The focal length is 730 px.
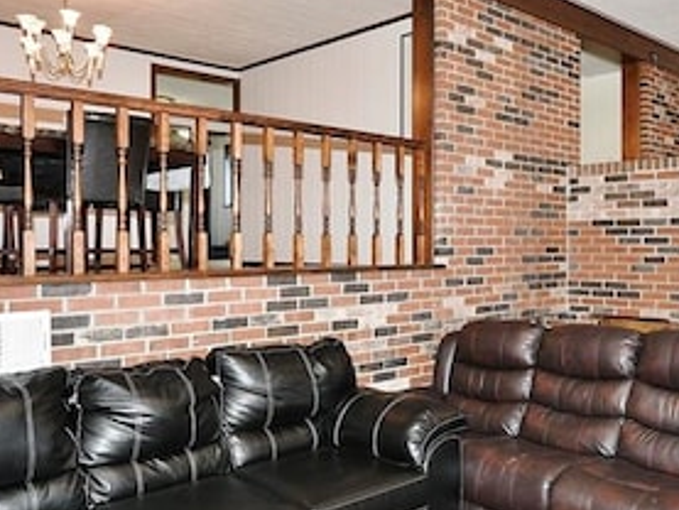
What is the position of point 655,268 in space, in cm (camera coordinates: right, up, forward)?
(232, -10, 508)

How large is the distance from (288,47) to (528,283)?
3530 mm

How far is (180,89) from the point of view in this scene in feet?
26.3

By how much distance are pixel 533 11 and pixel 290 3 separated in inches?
77.5

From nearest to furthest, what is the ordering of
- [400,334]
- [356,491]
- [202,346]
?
1. [356,491]
2. [202,346]
3. [400,334]

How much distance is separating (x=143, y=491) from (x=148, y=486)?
0.08ft

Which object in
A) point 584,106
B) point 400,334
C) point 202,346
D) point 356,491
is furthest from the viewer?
point 584,106

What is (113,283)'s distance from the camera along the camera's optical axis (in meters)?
3.23

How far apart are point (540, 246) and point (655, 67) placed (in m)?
2.51

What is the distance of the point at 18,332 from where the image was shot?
294cm

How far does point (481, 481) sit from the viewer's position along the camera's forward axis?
10.6 ft

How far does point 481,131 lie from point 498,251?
85cm

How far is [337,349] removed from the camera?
3641mm

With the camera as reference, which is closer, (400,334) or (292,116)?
(400,334)

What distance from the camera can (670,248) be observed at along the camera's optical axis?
4976mm

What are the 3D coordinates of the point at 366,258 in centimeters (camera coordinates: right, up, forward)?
(23, -3, 557)

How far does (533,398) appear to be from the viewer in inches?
143

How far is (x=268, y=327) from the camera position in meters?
3.75

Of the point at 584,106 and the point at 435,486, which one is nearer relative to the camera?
the point at 435,486

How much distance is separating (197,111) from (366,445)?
67.5 inches

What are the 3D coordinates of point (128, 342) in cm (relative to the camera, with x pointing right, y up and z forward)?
(-88, -38, 327)

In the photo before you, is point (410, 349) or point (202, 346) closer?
point (202, 346)

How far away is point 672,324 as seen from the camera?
16.4 feet
